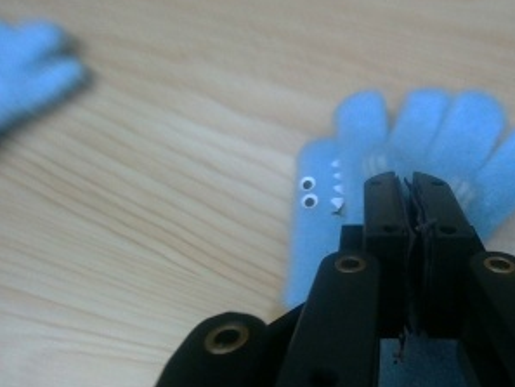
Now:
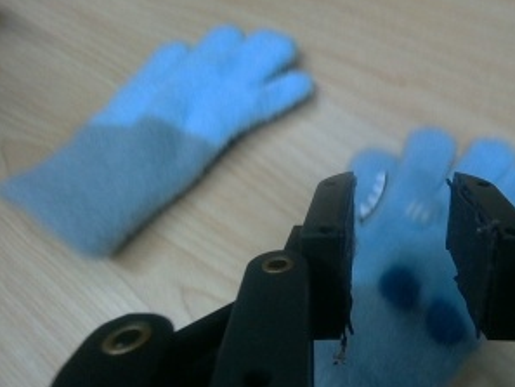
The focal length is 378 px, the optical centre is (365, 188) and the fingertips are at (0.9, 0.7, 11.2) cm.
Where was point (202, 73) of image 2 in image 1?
out of view
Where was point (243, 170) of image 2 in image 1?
[11, 169]
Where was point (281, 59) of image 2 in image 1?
[43, 47]
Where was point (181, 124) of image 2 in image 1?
out of view
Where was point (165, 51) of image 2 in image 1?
out of view
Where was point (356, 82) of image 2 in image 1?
[134, 62]
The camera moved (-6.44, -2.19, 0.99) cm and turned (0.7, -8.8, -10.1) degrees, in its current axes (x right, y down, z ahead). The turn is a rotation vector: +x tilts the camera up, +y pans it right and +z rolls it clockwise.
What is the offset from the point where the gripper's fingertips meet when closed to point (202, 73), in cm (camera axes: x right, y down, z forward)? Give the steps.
Same point in image 1: out of view, so can't triangulate
Depth by eye ≈ 17.7 cm
Right of the camera = (x - centre x) × depth / focal length = (202 - 365) × 17.7 / 378 = -7.6 cm
Down from the camera = (y - centre y) × depth / focal length = (73 - 188) × 17.7 / 378 = -5.4 cm
From the fingertips = (right, down, depth) - fingertips = (-7.6, -5.4, 17.7) - (0.9, 0.7, 11.2) = (-8.5, -6.1, 6.5) cm
Is that point where the fingertips would close? no
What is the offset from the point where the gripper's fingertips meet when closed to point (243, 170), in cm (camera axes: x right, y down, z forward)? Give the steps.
Same point in image 1: (11, 169)
Lens distortion: small
Corrected for the turn = (11, 169) rotated by (-0.7, 8.8, 10.1) degrees = (114, 126)
Parallax in x = 114 - 243 = -129 px
Pixels from centre = 114 - 365 = -251 px
Depth = (focal length × move right - pixels from centre × move ahead) / parallax = (378 × (-6.44) - (-251) × 0.99) / (-129) = (-2434.32 - (-248.49)) / (-129) = -2185.83 / (-129) = 16.9 cm
Right of the camera = (x - centre x) × depth / focal length = (243 - 365) × 16.9 / 378 = -5.5 cm
Down from the camera = (y - centre y) × depth / focal length = (170 - 188) × 16.9 / 378 = -0.8 cm
From the fingertips = (right, down, depth) - fingertips = (-5.5, -0.8, 16.9) - (0.9, 0.7, 11.2) = (-6.4, -1.5, 5.7) cm
Is that point where the fingertips would close? no
